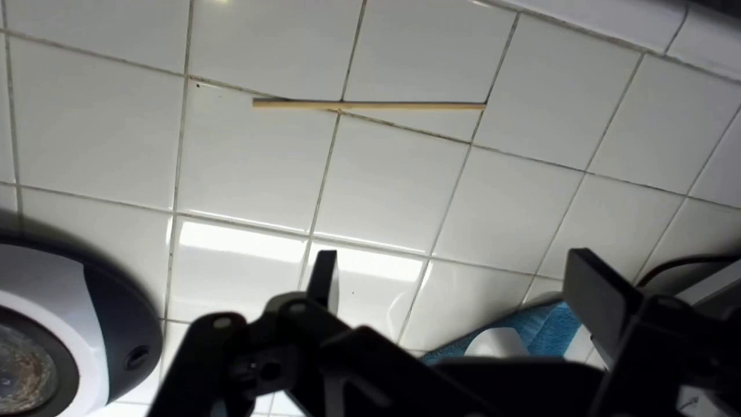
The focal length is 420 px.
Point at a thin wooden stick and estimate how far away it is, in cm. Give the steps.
Pixel: (371, 105)
Endpoints: (253, 103), (484, 107)
Size in the image = sqrt((484 - 253)^2 + (107 - 103)^2) = 231 px
Physical size: about 17.8 cm
Distance = focal length * physical size / size in the image = 420 * 17.8 / 231 = 32.4 cm
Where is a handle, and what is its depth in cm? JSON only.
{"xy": [498, 342], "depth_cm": 36.5}
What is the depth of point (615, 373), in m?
0.081
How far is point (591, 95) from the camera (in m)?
0.340
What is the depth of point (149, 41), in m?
0.292
